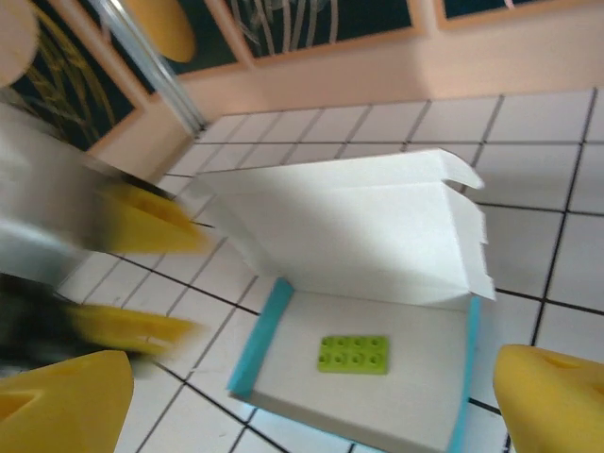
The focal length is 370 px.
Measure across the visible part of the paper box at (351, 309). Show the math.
Actual size: about 22.0 cm
Endpoints: (259, 319), (493, 295)
Size in the image = sqrt((493 - 259)^2 + (319 - 295)^2) = 235 px
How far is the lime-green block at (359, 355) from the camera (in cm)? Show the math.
Actual size: about 6.2 cm
Endpoints: (319, 355), (387, 355)
Size in the image = 387 - 319 = 68 px
Distance from the camera = focal length * actual size / size in the image = 370 * 6.2 / 68 = 33.7 cm
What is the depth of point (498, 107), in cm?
48.6
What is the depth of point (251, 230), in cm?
35.5
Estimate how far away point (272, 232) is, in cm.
34.2
